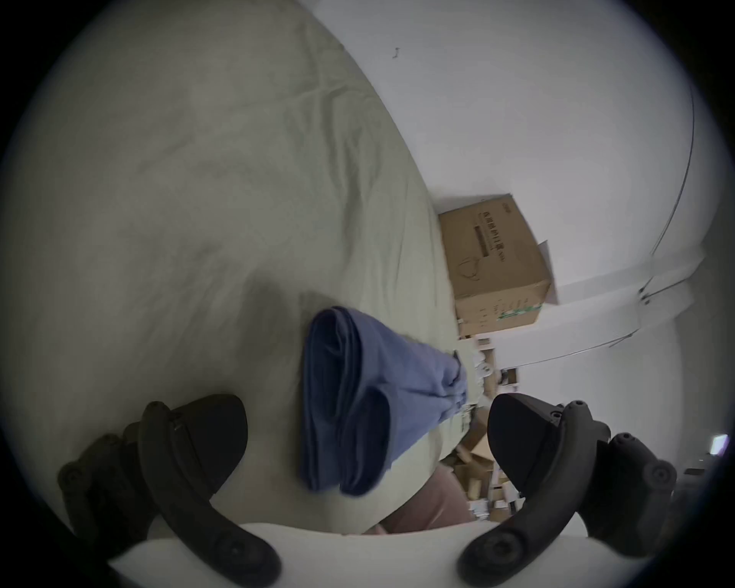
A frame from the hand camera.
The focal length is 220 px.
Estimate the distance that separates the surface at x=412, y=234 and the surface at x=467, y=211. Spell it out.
Thirty-eight inches

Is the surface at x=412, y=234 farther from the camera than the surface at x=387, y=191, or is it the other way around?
The surface at x=412, y=234

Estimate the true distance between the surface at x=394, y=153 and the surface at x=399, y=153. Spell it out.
Three inches

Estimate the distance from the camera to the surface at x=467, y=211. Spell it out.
Forty-five inches

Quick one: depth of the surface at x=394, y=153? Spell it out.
Eighteen inches

